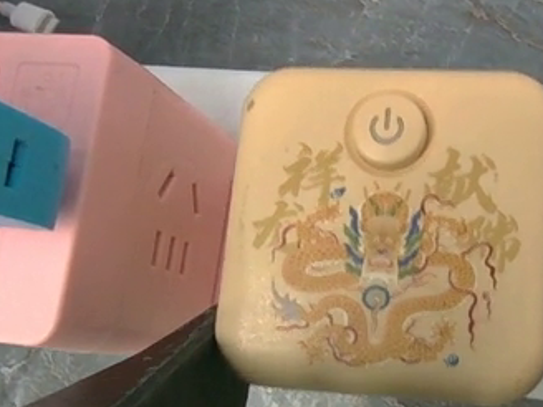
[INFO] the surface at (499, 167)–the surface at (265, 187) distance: 4 cm.
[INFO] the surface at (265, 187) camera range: 12 cm.
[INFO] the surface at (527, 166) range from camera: 11 cm.
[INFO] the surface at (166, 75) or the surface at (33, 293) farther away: The surface at (166, 75).
